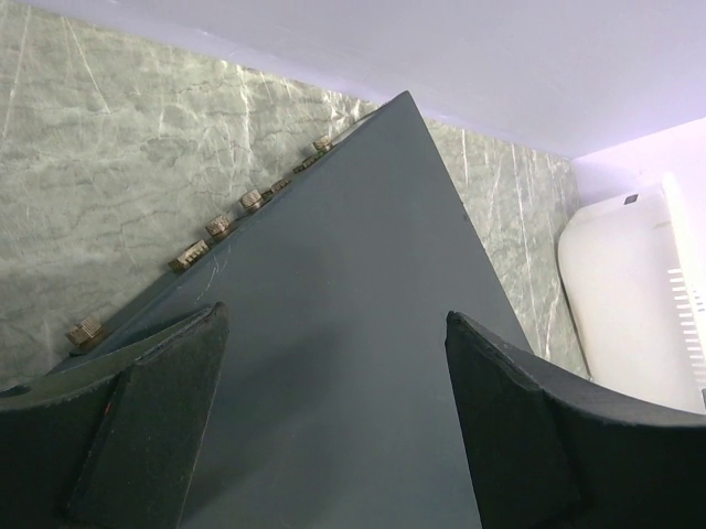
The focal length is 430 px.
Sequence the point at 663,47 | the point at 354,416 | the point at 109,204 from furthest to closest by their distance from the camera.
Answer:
1. the point at 663,47
2. the point at 354,416
3. the point at 109,204

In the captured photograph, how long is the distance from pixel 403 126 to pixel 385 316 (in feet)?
0.422

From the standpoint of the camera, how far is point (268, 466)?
16.3cm

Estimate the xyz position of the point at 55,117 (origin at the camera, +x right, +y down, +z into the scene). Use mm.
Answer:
(-115, -59, 166)

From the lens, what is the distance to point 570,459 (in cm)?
6.5

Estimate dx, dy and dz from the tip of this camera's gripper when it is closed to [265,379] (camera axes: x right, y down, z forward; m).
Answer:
(-0.028, 0.027, 0.021)

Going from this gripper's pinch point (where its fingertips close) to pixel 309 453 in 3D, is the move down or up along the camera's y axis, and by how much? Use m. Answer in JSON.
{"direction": "down", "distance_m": 0.060}

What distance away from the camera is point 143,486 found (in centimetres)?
9.3

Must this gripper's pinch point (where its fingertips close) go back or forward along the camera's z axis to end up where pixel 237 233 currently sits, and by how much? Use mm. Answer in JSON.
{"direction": "forward", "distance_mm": 26}

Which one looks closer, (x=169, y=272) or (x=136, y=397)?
(x=136, y=397)

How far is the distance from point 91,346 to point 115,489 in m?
0.092

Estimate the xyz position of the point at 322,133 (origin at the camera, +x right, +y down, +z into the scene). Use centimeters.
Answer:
(-1.9, -8.8, 28.4)

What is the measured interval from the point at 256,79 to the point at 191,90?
4.7 cm

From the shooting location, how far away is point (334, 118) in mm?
296

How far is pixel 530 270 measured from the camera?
53.4 centimetres

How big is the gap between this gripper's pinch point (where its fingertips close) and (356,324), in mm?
66

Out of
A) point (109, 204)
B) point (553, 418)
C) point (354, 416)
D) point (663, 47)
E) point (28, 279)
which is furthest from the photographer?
point (663, 47)

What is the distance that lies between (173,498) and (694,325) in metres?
0.613

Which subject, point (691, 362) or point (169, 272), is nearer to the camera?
point (169, 272)

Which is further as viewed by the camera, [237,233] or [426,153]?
[426,153]

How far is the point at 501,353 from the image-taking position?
0.339 feet

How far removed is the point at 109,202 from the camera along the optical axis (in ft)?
0.578

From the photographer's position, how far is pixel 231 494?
150 millimetres

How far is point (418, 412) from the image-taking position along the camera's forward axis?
237 mm

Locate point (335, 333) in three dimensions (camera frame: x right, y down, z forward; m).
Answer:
(-0.007, 0.031, 0.202)

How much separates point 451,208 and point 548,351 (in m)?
0.324

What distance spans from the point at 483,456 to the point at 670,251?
0.538m
